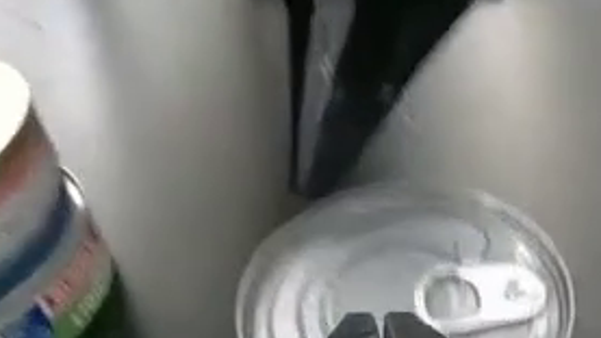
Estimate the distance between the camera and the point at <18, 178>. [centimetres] 19.8 centimeters.
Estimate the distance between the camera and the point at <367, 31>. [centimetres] 19.9 centimeters.
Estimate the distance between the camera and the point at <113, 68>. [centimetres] 37.7 centimeters.
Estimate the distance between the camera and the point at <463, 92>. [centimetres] 30.8 centimeters.
